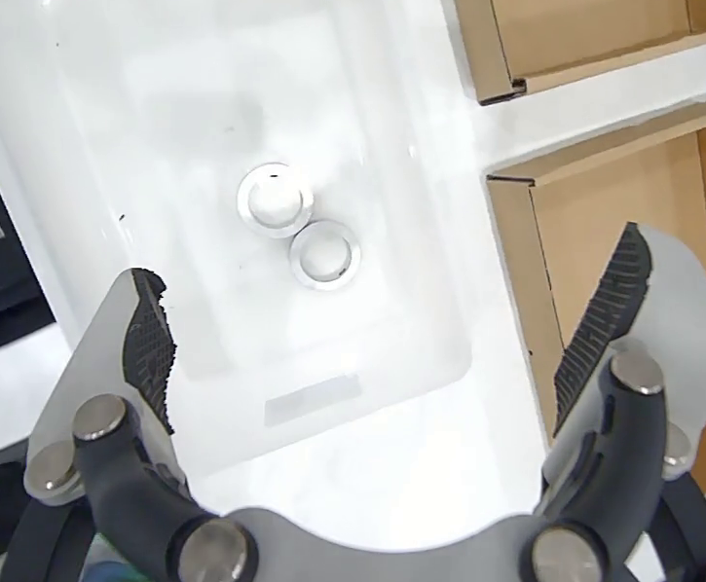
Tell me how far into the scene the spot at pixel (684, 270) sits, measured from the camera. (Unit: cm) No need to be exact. Approximately 8 cm
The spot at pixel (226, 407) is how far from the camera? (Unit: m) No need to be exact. Approximately 0.36 m
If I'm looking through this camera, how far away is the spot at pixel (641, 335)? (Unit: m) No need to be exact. Approximately 0.08 m
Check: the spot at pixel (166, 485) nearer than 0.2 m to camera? Yes
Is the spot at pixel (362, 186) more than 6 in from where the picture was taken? Yes
